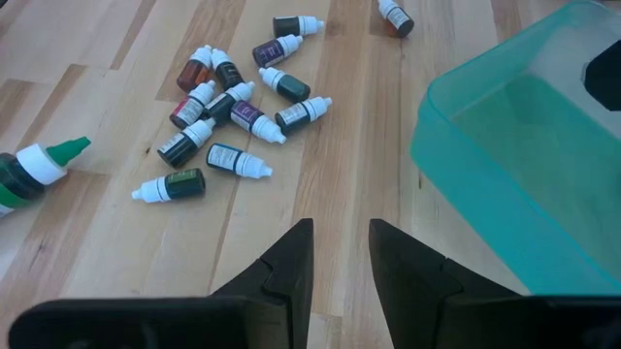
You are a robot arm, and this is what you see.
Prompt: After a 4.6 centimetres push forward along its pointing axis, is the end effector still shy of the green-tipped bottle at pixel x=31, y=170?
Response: Yep.

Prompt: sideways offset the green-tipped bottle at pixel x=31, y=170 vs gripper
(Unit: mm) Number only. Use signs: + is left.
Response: 196

